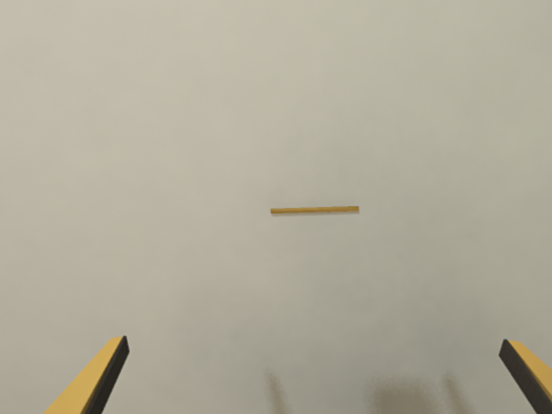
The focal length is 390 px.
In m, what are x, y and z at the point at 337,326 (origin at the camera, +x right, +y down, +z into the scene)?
(0.042, 0.082, 0.269)

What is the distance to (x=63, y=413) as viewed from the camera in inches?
3.53

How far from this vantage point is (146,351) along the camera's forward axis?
0.278 meters

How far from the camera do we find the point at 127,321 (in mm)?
266

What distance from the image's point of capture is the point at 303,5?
181 mm

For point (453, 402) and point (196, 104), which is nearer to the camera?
point (196, 104)

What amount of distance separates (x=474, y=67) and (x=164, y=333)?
247 millimetres

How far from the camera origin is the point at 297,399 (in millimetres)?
302

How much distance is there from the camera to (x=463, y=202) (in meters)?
0.228

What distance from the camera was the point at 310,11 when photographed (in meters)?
0.182

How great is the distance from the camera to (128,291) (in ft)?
0.834

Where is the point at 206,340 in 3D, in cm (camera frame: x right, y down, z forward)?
(-4.9, 9.3, 27.4)

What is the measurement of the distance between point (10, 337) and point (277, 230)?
0.204m

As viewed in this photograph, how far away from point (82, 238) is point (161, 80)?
11.0 cm

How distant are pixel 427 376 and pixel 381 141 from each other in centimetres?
18.8

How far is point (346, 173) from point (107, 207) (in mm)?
139

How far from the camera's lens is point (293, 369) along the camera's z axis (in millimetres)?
288

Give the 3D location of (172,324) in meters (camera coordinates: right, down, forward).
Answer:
(-0.071, 0.080, 0.267)

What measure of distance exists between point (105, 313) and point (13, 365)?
0.091m
